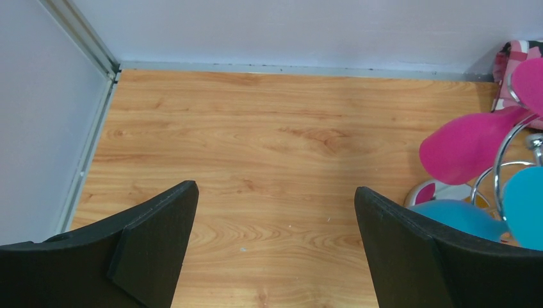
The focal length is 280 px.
<question>Checking: how far is the spot at (393, 266) from my camera right now? Roughly is fine. Answer in a sentence.</question>
<answer>The estimated depth of the spot at (393, 266) from the camera is 0.10 metres.</answer>
<question>Please tell me the depth of the spot at (83, 123) as seen from the camera. Roughly is fine. Answer in a sentence.</question>
<answer>The spot at (83, 123) has a depth from the camera of 0.54 metres.</answer>
<question>Please determine whether the spot at (248, 122) is closer to the camera than the spot at (297, 242).</question>
<answer>no</answer>
<question>Please verify whether the lens is less than 0.25 metres from the spot at (35, 63).</question>
<answer>no</answer>
<question>What is the depth value of the spot at (497, 31)? Roughly is fine. Answer in a sentence.</question>
<answer>From where the picture was taken, the spot at (497, 31) is about 0.50 metres away.</answer>
<question>I'd like the distance from the camera to the spot at (57, 68). Roughly is fine. Answer in a sentence.</question>
<answer>The camera sees the spot at (57, 68) at a depth of 0.48 metres.</answer>
<question>What is the distance between the spot at (57, 68) and the spot at (393, 266), measured point to point? Roughly is fine. Answer in a sentence.</question>
<answer>As the crow flies, the spot at (57, 68) to the spot at (393, 266) is 0.60 metres.</answer>
<question>What's the 3D distance the spot at (35, 63) to the spot at (248, 122)? Roughly is fine. Answer in a sentence.</question>
<answer>The distance of the spot at (35, 63) from the spot at (248, 122) is about 0.35 metres.</answer>
